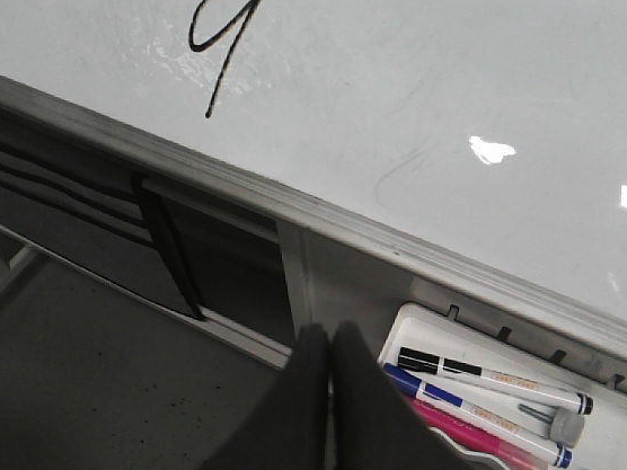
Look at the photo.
| depth of the point at 598,321 (centimetres) | 27.8 |
| the point at 590,276 depth value (centimetres) | 27.6 |
| the point at 379,70 z-depth (centimetres) | 29.6 |
| measured depth of the point at 379,448 (centimetres) | 7.1 |
| front-most of the point at 483,175, the point at 59,277 | point at 483,175 |
| the point at 508,302 distance from viewpoint (centimetres) | 29.3 |
